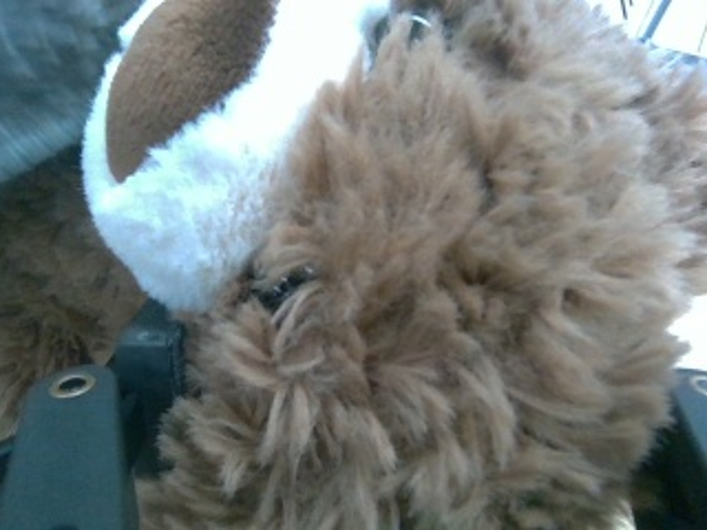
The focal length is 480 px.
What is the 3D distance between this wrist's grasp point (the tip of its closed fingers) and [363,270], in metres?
0.046

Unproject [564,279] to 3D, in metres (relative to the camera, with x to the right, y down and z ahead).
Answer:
(0.028, 0.002, 0.066)

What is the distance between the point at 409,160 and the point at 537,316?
28mm

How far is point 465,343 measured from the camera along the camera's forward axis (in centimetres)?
6.5

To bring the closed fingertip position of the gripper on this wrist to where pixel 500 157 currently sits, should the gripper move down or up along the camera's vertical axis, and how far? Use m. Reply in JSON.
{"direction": "up", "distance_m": 0.021}

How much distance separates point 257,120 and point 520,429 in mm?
57

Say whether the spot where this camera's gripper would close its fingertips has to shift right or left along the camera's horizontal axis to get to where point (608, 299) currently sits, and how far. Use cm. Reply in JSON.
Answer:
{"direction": "right", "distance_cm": 3.4}

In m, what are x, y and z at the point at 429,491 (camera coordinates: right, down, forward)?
(0.010, 0.029, 0.063)

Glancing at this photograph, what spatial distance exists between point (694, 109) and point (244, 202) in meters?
0.070

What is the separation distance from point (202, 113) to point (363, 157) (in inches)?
0.99

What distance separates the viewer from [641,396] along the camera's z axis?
0.066 m

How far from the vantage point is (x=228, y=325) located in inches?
2.72

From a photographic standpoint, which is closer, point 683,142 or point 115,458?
point 115,458

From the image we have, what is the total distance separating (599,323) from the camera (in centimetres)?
6.7

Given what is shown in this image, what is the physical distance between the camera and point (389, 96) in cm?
7.1

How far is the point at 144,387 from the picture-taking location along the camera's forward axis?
0.237 ft

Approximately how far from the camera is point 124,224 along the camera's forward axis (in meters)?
0.071

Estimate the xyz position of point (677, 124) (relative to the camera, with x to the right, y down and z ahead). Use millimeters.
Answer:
(49, -21, 76)

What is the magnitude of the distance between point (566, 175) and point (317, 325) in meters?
0.041

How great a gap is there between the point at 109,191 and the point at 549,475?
0.074 m

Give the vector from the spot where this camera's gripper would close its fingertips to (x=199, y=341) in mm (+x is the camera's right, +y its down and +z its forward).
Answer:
(-24, 5, -40)

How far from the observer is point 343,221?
0.221 ft

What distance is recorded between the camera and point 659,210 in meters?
0.071
